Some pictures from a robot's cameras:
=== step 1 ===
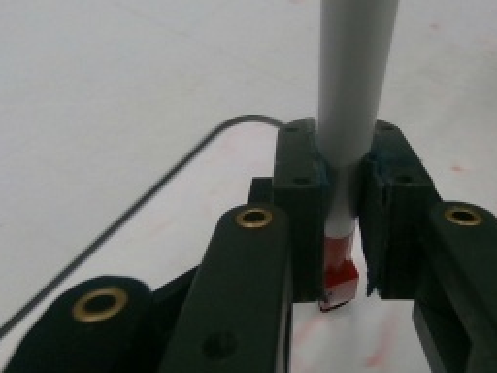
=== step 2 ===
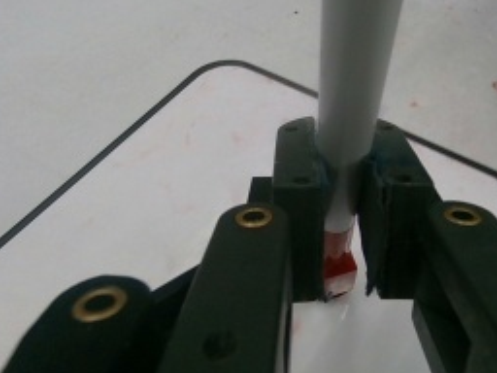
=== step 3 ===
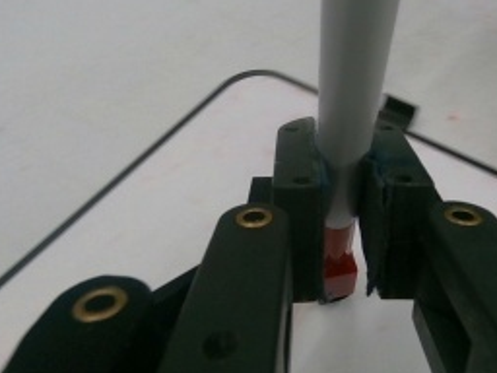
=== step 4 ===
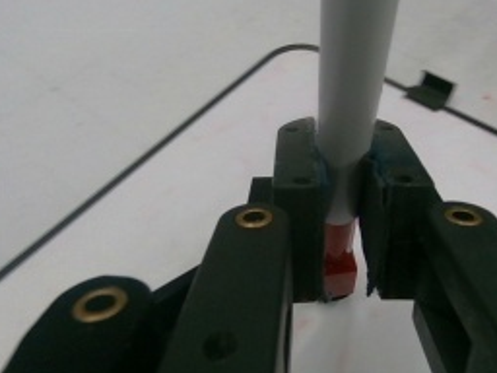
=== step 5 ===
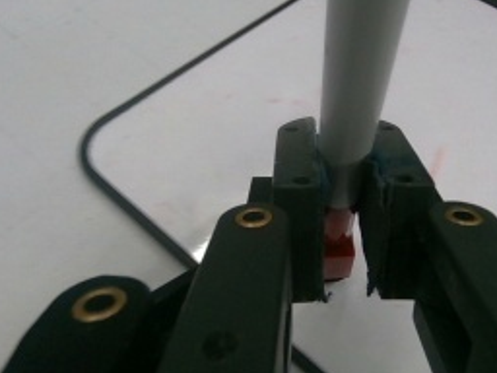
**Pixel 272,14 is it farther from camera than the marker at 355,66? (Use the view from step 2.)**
Yes.

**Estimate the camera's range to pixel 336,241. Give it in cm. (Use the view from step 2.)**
Its depth is about 10.8 centimeters.

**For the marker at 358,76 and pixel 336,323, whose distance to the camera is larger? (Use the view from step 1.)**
The farther one is pixel 336,323.

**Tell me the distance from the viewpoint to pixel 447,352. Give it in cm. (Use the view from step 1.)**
It's 6.9 centimeters away.

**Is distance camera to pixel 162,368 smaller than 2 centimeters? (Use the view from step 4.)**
No.

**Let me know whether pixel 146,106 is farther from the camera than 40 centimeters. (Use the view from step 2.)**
No.

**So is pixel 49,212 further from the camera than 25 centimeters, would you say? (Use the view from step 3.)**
No.

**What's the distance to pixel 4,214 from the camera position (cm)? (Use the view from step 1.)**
Roughly 17.7 centimeters.

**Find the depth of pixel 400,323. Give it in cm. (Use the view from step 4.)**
12.4 centimeters or so.

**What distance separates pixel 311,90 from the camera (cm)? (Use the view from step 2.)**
About 19.2 centimeters.

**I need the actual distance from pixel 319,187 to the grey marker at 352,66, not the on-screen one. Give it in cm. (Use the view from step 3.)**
About 2.4 centimeters.

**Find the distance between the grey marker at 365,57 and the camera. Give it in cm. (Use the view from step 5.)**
The grey marker at 365,57 sits about 7.2 centimeters away.

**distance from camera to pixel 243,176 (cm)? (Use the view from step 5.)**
15.0 centimeters.

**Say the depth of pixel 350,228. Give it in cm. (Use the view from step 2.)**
Roughly 10.6 centimeters from the viewpoint.

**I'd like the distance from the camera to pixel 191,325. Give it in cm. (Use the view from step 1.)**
The depth is 5.5 centimeters.

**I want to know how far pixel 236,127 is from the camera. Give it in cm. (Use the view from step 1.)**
Roughly 18.9 centimeters.

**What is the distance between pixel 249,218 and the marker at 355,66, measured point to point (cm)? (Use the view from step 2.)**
About 3.4 centimeters, straight-line.

